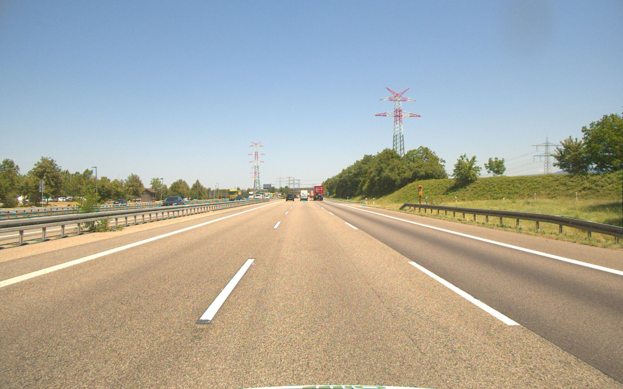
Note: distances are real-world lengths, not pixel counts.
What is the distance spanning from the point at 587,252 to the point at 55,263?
43.2 ft

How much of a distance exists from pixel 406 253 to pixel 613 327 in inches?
305

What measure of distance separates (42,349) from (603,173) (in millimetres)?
68683

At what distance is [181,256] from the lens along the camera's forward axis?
12655mm

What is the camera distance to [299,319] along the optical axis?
6.40m

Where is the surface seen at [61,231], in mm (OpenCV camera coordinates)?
(-10323, 1568, 21201)

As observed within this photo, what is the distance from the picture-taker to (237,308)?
7070mm

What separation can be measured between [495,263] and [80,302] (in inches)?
341

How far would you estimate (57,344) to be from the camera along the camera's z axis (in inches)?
209

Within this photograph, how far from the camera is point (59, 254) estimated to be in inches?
508

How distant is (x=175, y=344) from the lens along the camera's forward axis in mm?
5321

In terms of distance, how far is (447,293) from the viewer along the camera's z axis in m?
8.18

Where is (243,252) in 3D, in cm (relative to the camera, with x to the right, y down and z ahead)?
(-194, 154, 1387)

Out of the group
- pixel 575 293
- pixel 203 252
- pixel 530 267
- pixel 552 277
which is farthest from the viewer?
pixel 203 252

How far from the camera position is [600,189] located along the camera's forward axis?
59.9 meters

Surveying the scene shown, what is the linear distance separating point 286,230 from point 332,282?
43.5 feet

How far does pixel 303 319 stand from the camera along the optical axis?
647cm

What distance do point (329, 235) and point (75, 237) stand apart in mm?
9089

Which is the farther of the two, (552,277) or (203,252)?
(203,252)

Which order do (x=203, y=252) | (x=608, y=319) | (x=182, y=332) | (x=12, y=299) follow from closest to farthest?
(x=182, y=332) < (x=608, y=319) < (x=12, y=299) < (x=203, y=252)

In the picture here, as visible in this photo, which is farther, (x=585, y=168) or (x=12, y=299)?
(x=585, y=168)

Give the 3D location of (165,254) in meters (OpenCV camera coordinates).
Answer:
(-3.79, 1.52, 13.10)
